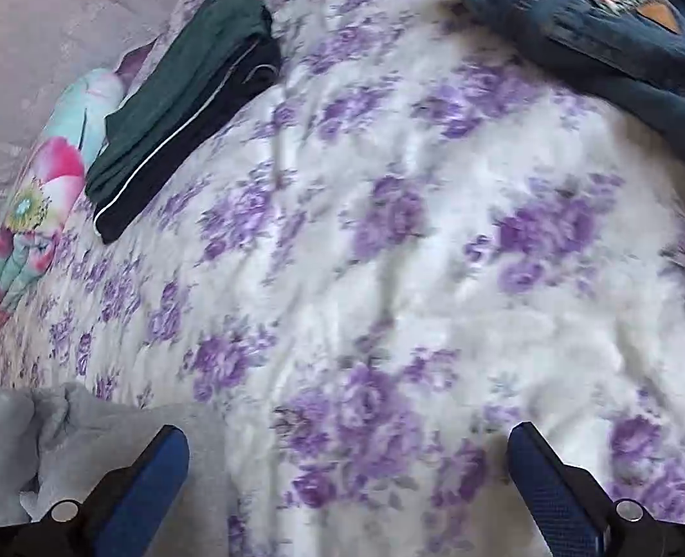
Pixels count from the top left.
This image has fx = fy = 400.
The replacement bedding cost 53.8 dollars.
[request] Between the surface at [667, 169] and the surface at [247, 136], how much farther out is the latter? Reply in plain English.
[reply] Something like 17.9 centimetres.
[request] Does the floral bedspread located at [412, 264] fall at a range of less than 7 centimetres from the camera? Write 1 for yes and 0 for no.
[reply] 0
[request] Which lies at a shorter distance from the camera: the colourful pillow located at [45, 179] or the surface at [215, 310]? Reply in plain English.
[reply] The surface at [215, 310].
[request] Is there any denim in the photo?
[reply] Yes, at the top right.
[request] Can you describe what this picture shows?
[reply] A gripper is held over a white bedspread with purple flowers, with folded clothes and other fabric items lying on it.
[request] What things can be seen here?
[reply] Floral bedspread, folded dark clothing, denim, grey fabric, colourful floral item, gripper fingers
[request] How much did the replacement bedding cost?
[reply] The replacement bedding cost 53.8 dollars.
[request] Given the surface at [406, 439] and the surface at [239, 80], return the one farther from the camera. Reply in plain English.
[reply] The farther one is the surface at [239, 80].
